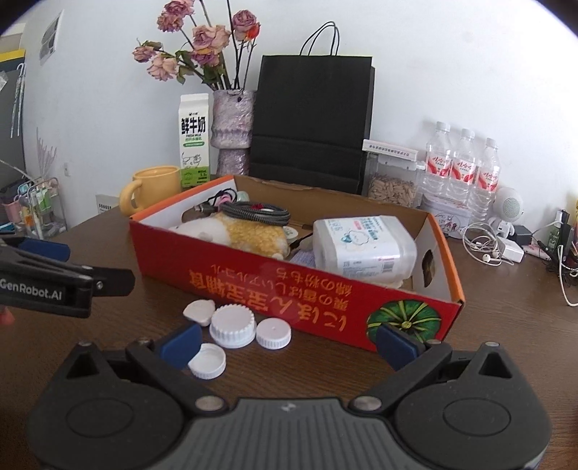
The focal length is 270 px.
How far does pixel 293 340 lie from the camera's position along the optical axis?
0.224 meters

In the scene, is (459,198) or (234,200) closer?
(234,200)

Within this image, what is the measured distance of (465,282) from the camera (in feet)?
1.074

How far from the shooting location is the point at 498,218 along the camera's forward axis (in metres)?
0.483

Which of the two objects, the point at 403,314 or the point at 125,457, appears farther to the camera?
the point at 403,314

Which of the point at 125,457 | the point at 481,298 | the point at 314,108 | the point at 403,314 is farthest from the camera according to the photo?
the point at 314,108

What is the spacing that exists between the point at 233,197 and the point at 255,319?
0.590ft

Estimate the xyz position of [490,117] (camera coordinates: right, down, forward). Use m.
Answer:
(0.461, -0.331, 0.421)

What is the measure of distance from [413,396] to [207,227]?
0.254m

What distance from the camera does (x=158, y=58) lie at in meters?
0.418

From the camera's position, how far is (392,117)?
0.523m

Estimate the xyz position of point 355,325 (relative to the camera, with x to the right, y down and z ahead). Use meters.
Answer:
(0.053, 0.051, 0.207)

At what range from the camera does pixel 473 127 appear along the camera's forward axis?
453mm

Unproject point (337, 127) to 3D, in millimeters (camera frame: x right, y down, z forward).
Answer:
(95, -266, 481)

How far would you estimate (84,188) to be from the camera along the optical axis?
1.089 m

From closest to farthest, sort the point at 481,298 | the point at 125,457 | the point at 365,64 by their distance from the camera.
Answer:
the point at 125,457, the point at 481,298, the point at 365,64

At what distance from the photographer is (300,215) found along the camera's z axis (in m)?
0.424

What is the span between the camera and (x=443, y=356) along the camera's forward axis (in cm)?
7.4

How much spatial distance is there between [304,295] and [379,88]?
550 millimetres

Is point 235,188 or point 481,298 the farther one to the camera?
point 235,188

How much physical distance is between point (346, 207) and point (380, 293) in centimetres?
23.2

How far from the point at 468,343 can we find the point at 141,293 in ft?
1.149

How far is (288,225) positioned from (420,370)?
1.233 ft
